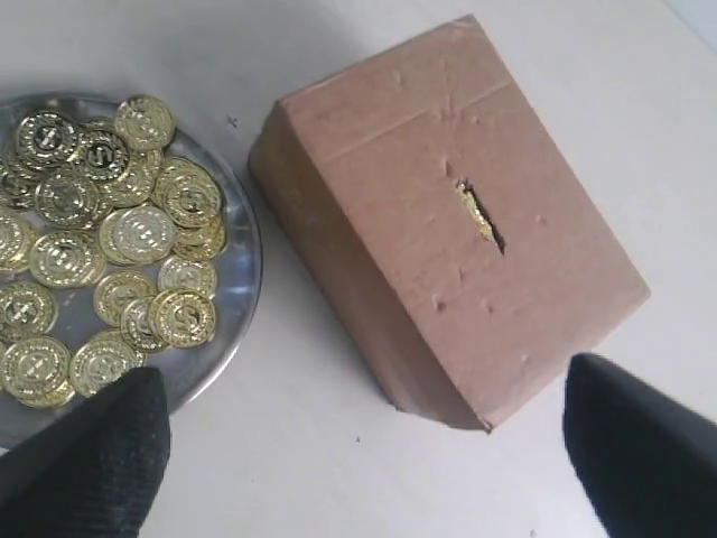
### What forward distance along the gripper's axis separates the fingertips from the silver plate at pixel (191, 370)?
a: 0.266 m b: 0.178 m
b

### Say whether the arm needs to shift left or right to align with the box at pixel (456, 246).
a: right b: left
a

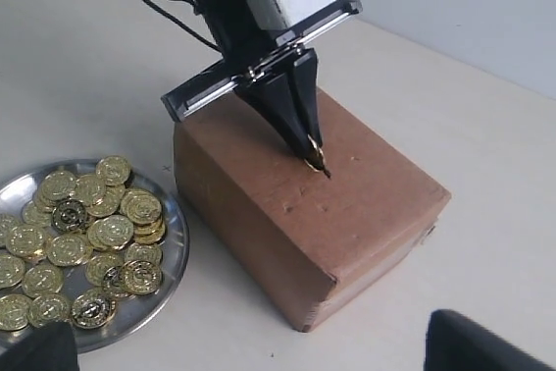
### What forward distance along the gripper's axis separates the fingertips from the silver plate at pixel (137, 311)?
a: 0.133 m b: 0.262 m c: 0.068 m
b

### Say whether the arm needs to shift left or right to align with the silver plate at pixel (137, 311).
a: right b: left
b

